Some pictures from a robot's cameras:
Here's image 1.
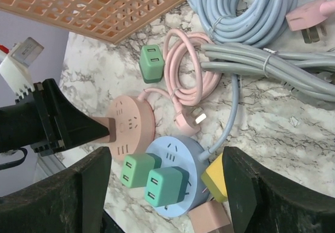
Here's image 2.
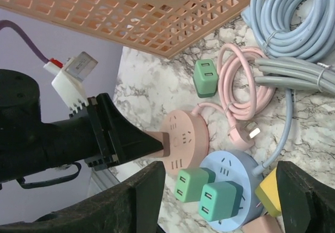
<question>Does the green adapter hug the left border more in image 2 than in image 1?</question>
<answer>No</answer>
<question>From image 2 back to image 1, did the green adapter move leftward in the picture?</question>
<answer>Yes</answer>
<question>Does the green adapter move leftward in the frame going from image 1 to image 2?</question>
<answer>No</answer>
